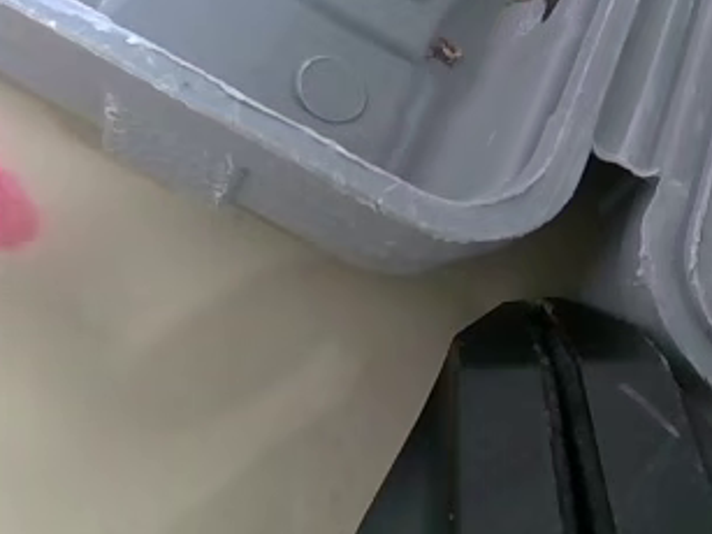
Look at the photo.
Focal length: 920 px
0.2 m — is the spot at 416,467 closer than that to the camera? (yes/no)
Yes
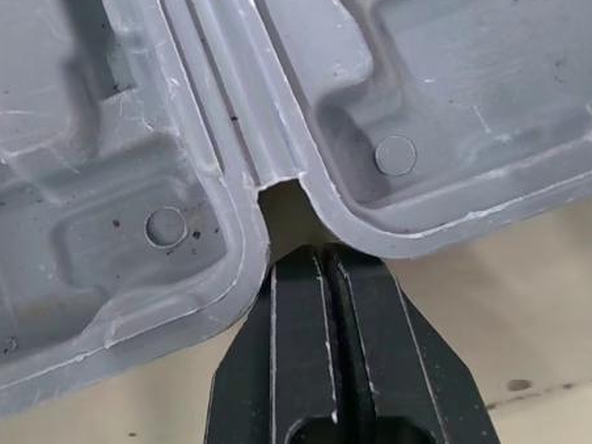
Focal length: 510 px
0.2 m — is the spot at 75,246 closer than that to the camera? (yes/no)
Yes
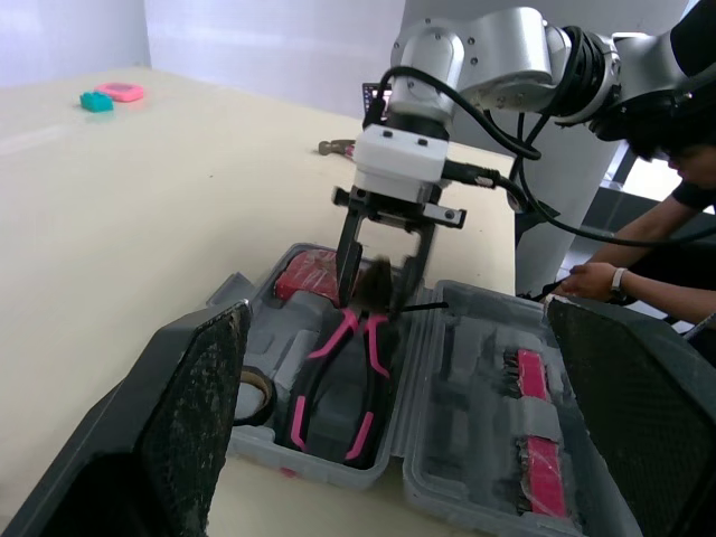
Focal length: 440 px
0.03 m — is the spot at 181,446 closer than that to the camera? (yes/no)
No
